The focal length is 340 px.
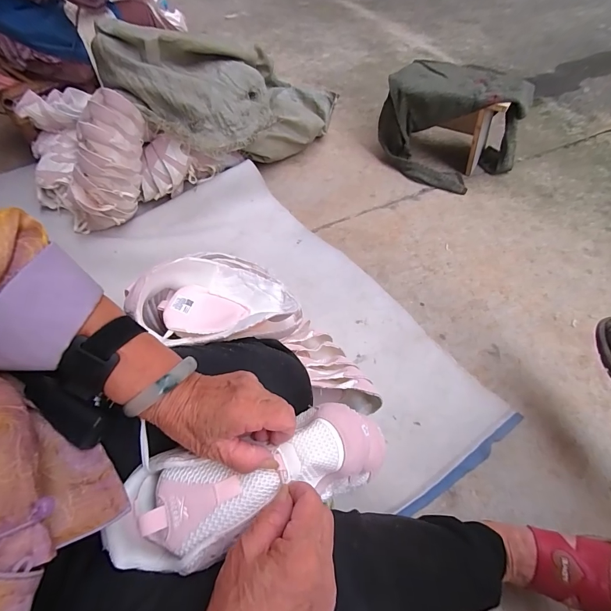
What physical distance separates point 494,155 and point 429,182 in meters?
0.258

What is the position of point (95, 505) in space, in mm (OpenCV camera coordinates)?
(-159, 151, 254)

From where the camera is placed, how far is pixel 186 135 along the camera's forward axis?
886 mm

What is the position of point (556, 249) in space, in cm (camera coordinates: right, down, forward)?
(66.8, -14.8, 89.4)

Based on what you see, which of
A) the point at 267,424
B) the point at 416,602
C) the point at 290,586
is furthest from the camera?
the point at 416,602

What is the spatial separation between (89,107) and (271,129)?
48.9 centimetres

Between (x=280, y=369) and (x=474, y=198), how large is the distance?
3.188 feet

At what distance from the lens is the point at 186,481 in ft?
0.904

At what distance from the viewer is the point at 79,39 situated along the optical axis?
3.293ft

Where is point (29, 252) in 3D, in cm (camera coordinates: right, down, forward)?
(-20.3, -3.9, 24.8)

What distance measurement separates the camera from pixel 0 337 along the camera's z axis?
0.780 feet

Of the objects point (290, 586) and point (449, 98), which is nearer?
point (290, 586)

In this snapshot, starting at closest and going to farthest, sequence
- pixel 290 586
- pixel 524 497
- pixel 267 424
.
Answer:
pixel 290 586 < pixel 267 424 < pixel 524 497

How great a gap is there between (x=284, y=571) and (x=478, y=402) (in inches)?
23.27

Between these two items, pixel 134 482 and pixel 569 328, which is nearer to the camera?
pixel 134 482

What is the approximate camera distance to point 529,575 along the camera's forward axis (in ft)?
1.464

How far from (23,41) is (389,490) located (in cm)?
148.6

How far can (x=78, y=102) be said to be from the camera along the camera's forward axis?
99.7 centimetres

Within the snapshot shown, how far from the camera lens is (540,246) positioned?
0.900 metres

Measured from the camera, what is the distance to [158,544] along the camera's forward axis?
0.293 meters

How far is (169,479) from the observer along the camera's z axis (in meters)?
0.277

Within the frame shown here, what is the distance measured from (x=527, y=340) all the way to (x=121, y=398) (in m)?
0.844

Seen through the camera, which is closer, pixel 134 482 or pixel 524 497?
pixel 134 482
